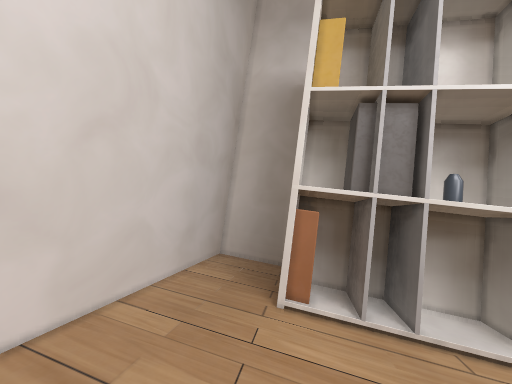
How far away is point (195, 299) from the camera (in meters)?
1.061

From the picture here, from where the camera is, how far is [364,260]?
1050mm

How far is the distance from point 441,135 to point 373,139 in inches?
23.68

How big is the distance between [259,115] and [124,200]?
163.5cm

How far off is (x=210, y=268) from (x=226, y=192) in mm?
785

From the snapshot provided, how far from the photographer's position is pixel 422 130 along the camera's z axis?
1.079 meters

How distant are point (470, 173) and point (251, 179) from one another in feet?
5.361

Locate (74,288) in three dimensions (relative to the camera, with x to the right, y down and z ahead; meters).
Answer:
(-0.690, 0.367, 0.761)

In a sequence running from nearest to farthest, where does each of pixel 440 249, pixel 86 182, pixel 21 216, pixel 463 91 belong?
1. pixel 21 216
2. pixel 86 182
3. pixel 463 91
4. pixel 440 249

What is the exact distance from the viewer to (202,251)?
1.724 metres

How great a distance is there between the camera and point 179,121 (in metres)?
1.237

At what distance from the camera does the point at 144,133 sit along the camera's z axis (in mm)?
992

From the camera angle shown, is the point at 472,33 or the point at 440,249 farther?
the point at 472,33

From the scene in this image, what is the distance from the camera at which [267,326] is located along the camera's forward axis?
0.907 meters

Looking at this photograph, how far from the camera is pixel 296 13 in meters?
2.184

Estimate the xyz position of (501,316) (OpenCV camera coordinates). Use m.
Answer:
(1.306, 0.662, 1.064)

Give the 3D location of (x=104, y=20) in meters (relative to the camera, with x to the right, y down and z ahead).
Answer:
(-0.571, -0.647, 0.755)

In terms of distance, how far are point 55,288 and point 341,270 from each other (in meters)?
1.475

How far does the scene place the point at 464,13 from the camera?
133.1cm

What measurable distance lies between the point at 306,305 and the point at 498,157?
1.430 metres

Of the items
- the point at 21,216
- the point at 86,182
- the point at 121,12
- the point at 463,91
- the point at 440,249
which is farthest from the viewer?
the point at 440,249

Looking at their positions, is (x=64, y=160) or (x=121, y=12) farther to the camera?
(x=121, y=12)

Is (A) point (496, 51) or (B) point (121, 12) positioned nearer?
(B) point (121, 12)
